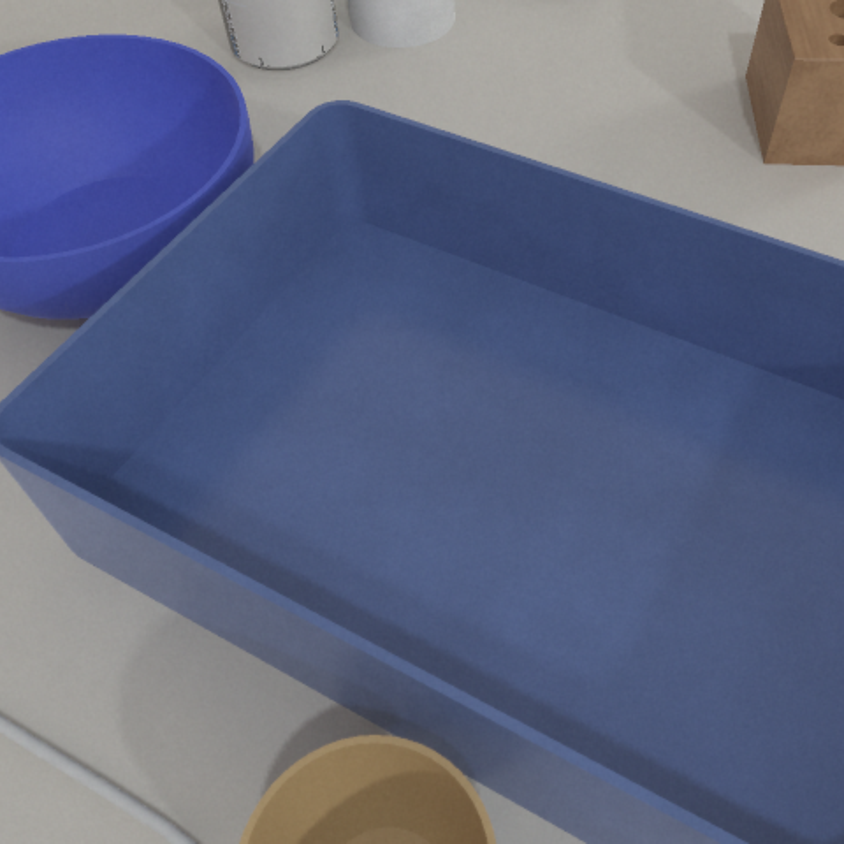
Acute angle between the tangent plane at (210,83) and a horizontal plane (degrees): 86 degrees
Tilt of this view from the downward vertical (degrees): 36 degrees
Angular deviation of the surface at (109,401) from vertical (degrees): 0 degrees
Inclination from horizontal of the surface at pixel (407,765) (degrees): 85 degrees
